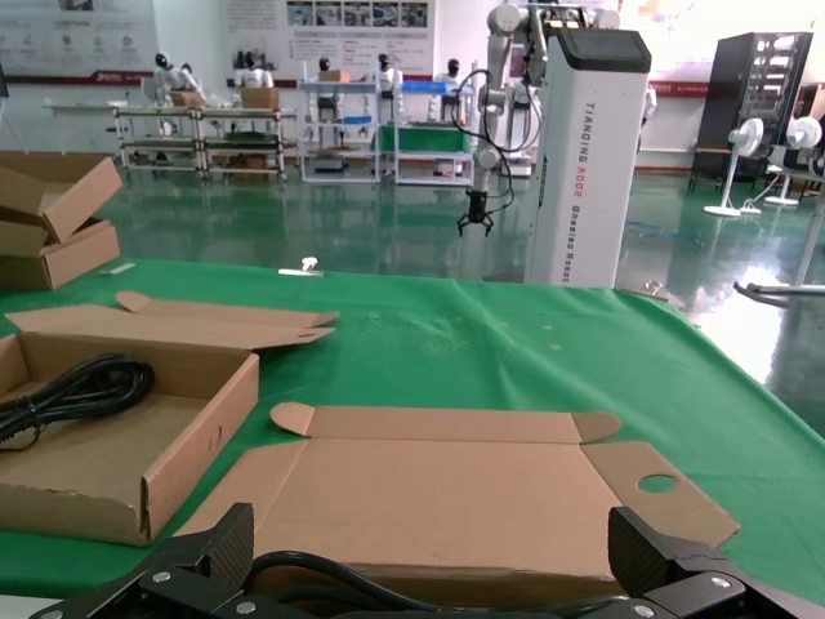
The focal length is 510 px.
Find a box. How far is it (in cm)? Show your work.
Location: (454, 506)
Endpoints: (206, 499), (727, 514)
Span in the image = √((727 - 206)² + (514 - 499)²) = 521 px
Actual span ≈ 34.6 cm
Distance from the camera = focal length × actual span / span in the image = 510 × 34.6 / 521 = 33.9 cm
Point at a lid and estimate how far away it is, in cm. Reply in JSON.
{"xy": [87, 321], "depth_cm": 53.7}
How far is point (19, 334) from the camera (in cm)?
47.5
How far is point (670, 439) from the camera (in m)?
0.421
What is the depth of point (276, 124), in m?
5.063
